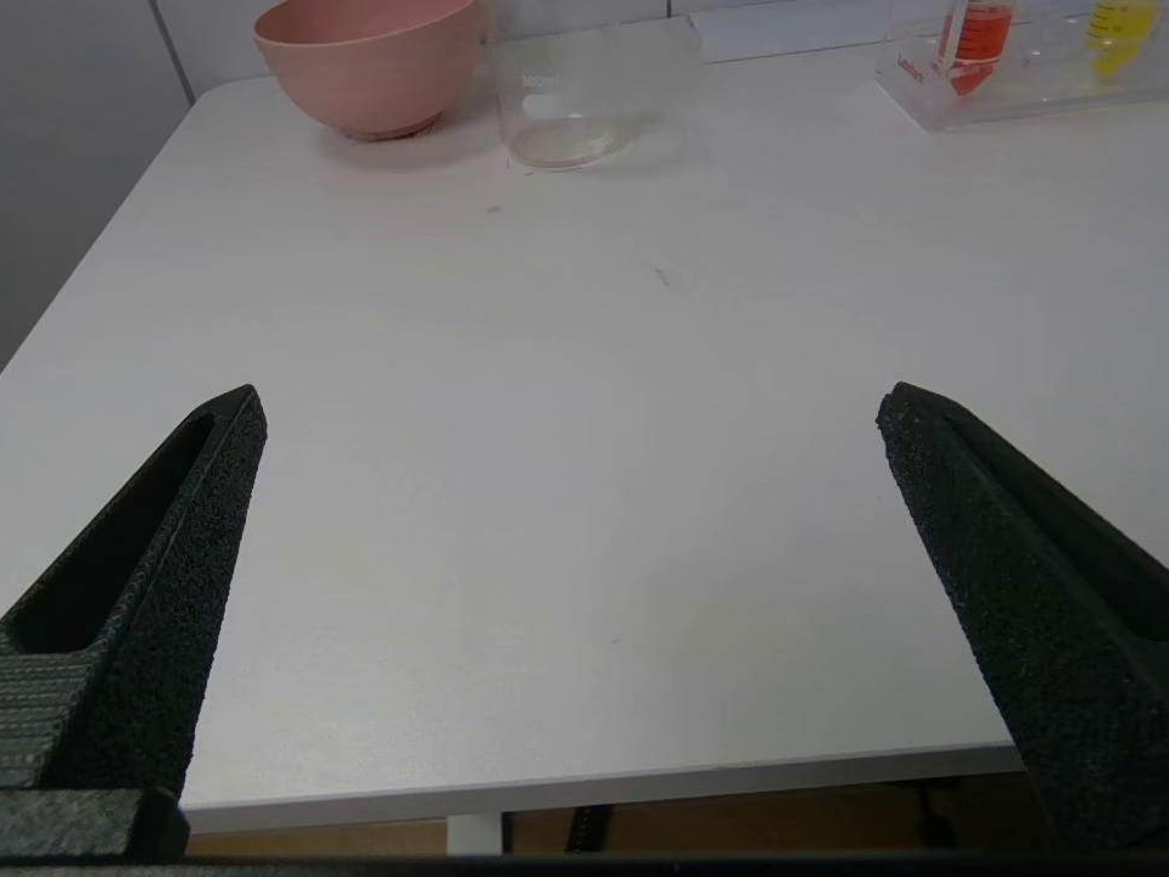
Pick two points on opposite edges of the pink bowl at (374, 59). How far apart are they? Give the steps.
Physical span ≈ 12.2 cm
Edges: (272, 70), (473, 70)
Apparent span = 473 - 272 = 201 px
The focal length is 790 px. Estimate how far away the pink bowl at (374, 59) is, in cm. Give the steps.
Distance = focal length * physical span / apparent span = 790 * 12.2 / 201 = 48.0 cm
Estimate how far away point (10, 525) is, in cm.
30.7
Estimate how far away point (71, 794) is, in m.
0.060
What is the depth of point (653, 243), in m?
0.381
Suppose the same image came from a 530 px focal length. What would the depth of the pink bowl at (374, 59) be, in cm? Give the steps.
Distance = focal length * physical span / apparent span = 530 * 12.2 / 201 = 32.2 cm
